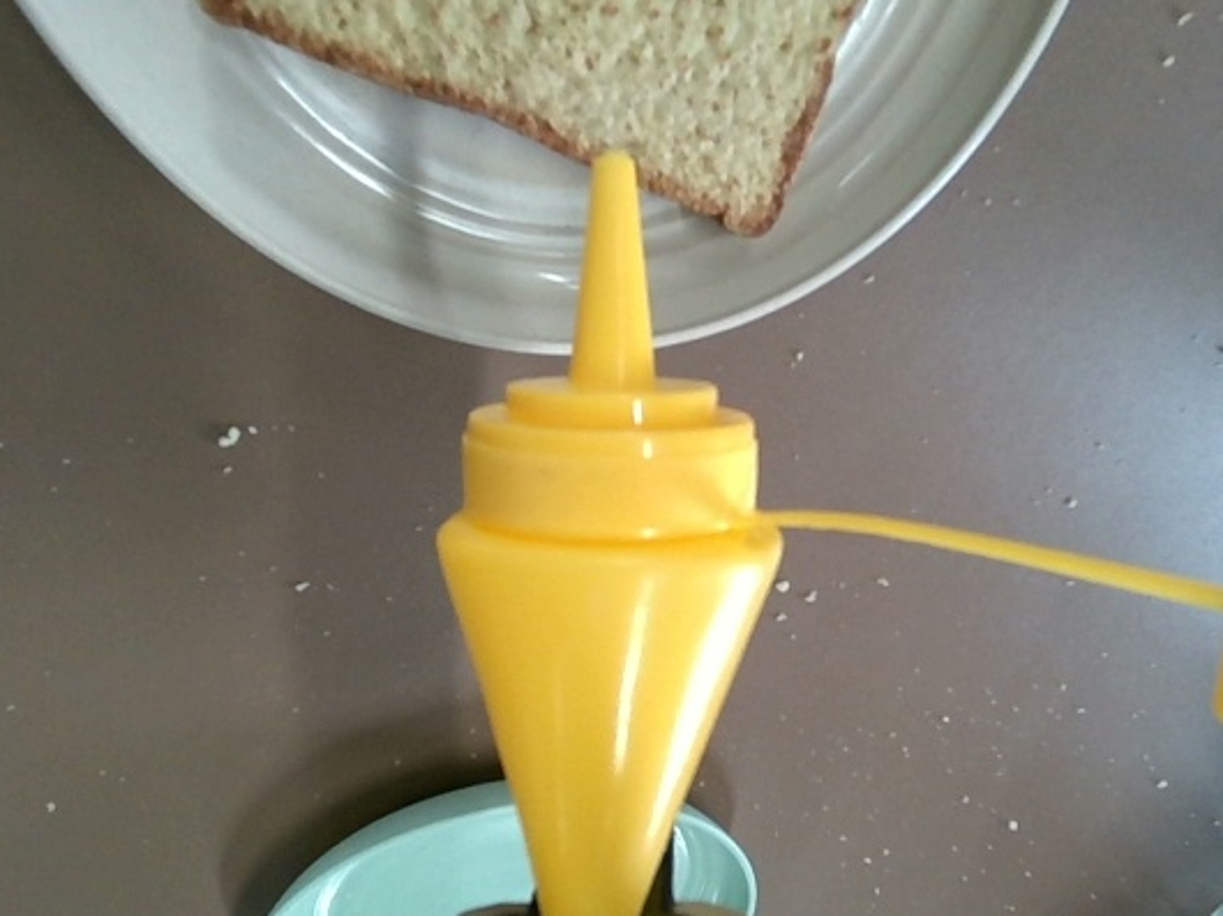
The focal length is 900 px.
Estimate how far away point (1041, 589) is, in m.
0.34
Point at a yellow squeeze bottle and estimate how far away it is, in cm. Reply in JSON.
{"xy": [608, 552], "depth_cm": 10.4}
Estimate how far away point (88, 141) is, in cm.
17.7
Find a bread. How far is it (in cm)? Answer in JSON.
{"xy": [704, 81], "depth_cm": 17.9}
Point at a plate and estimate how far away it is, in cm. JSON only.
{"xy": [407, 206], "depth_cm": 18.9}
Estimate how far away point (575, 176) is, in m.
0.20
